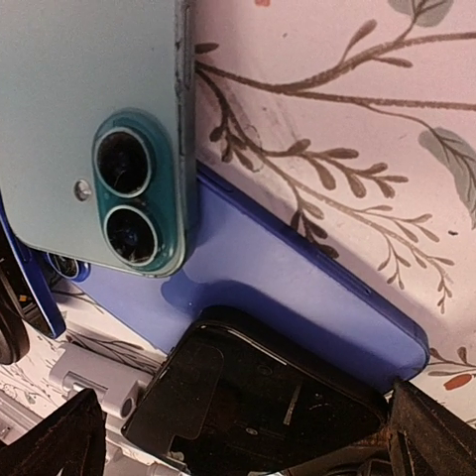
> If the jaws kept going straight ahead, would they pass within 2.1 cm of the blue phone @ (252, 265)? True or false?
False.
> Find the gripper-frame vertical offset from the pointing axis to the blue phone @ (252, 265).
4.3 cm up.
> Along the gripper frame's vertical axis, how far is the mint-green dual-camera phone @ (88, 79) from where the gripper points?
9.1 cm up.
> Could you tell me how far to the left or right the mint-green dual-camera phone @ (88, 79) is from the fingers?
3.6 cm to the left.
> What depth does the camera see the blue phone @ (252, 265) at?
8.8 cm.
